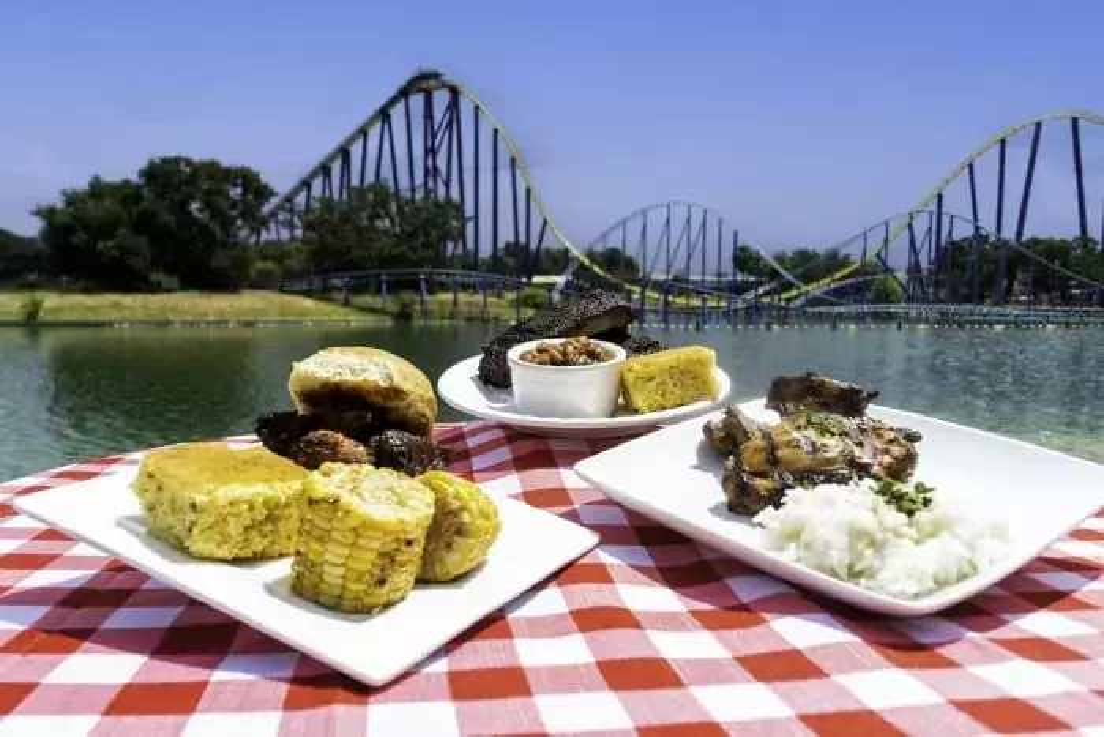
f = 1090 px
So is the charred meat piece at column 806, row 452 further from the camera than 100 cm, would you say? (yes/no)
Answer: No
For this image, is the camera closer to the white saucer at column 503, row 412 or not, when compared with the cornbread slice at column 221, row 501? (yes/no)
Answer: No
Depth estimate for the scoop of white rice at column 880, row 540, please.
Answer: Approx. 47 cm
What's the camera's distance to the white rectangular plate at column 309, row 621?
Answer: Approx. 43 cm
